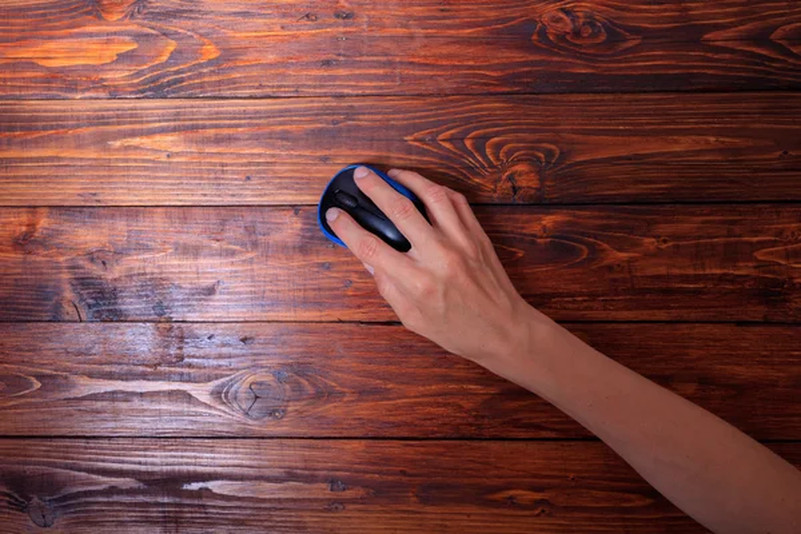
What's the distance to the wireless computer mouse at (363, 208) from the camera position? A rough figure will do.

63 centimetres

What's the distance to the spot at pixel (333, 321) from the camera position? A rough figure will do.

69 centimetres

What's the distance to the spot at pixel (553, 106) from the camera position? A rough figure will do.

68 centimetres

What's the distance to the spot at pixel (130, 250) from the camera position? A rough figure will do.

69 centimetres

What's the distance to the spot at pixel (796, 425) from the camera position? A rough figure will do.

69 centimetres

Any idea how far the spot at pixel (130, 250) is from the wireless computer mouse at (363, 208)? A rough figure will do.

20 centimetres

